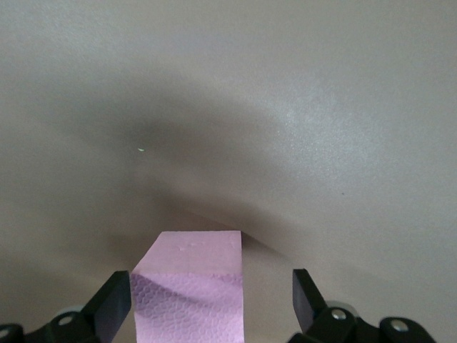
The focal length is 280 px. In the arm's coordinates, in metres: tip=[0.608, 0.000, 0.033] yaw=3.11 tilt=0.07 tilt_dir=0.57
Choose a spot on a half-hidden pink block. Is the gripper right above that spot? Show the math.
Half-hidden pink block: at (191, 289)
Spot straight below the gripper: (212, 273)
Offset right in the image ≈ -0.007 m
Offset up in the image ≈ 0.007 m, ignoring height (the point only appears below the landing spot because of the viewpoint)
Image right, in the arm's axes = (cos(yaw), sin(yaw)) = (cos(3.11), sin(3.11)) = (-1.000, 0.032)
Image up, in the arm's axes = (-sin(yaw), cos(yaw)) = (-0.032, -1.000)
Move = offset right · image right + offset up · image up = -0.007 · (-1.000, 0.032) + 0.007 · (-0.032, -1.000) = (0.007, -0.007) m
Target = tip + move = (0.608, 0.000) + (0.007, -0.007) = (0.615, -0.007) m
Length of the move = √(0.007² + (-0.007)²) = 0.010 m
Lined up (within 0.02 m)? 0.010 < 0.02, so yes
